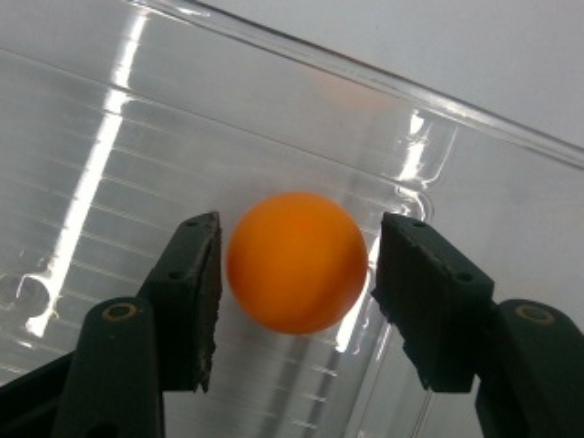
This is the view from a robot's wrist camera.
> In this picture, how far from the camera is the surface at 309,340? [centimeters] Answer in JSON.
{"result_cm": 14.7}
> How far from the camera would you say the surface at 61,316 is? [centimeters] Answer in JSON.
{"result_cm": 13.6}
> how far is the surface at 61,316 from the surface at 296,145 in real life
[centimeters] Answer in JSON.
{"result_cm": 10.5}
> The surface at 241,316 is how far from the camera? [centimeters] Answer in JSON.
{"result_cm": 14.3}
